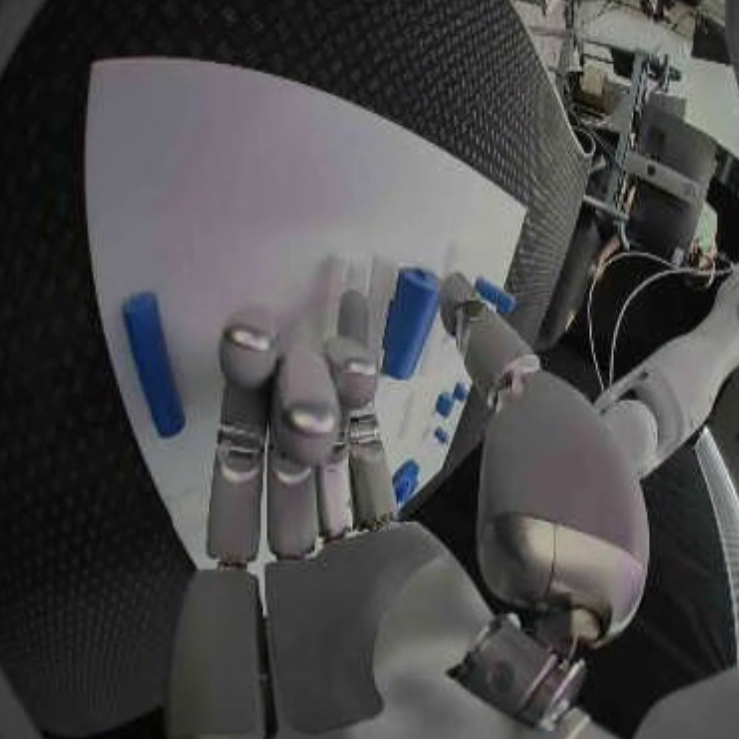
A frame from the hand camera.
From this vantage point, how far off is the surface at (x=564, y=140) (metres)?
Approx. 0.278 m
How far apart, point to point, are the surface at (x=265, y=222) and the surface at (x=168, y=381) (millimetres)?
Approx. 68 mm
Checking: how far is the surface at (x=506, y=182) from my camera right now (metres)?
Approx. 0.225 m
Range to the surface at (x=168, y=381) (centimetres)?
Approx. 9.4 cm
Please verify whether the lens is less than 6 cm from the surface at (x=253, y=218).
Nope
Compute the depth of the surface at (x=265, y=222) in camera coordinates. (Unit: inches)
Approx. 4.3 in
